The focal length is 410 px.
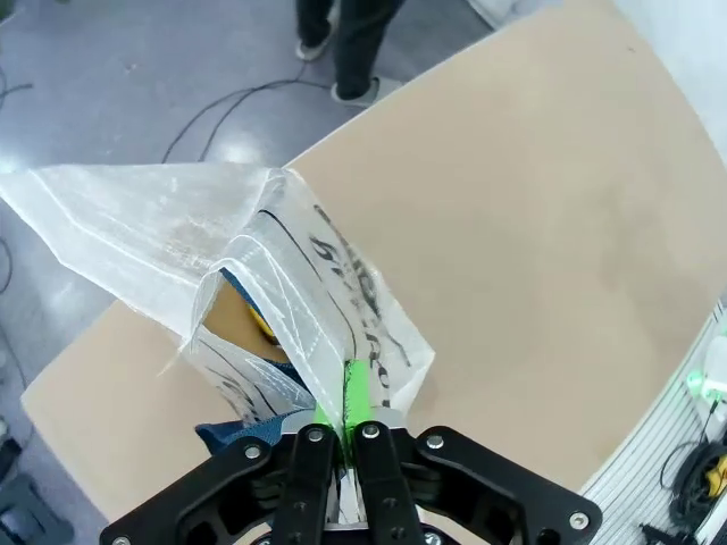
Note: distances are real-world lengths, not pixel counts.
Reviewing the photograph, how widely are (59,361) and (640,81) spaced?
966 millimetres

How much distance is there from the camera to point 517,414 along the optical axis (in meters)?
0.47

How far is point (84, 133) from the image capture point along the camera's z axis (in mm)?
1225

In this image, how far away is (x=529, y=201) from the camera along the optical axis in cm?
48.5

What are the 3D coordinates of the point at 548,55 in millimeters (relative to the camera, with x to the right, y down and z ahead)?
(274, -331, 505)

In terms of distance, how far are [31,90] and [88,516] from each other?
1.75m

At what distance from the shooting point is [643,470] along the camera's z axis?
2.149 ft

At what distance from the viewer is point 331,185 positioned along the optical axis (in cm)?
45.6

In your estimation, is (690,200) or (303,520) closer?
(303,520)

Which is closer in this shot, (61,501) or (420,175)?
(420,175)

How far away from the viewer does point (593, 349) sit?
1.604 ft

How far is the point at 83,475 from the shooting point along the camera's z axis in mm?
397

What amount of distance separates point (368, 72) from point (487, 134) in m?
0.84

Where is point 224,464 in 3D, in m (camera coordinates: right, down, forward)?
(-0.035, 0.047, 0.093)

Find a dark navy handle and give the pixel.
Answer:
(244, 432)

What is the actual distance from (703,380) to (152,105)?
72.29 inches

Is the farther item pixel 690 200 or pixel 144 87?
pixel 144 87

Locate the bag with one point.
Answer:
(172, 243)

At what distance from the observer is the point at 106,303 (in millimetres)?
1210
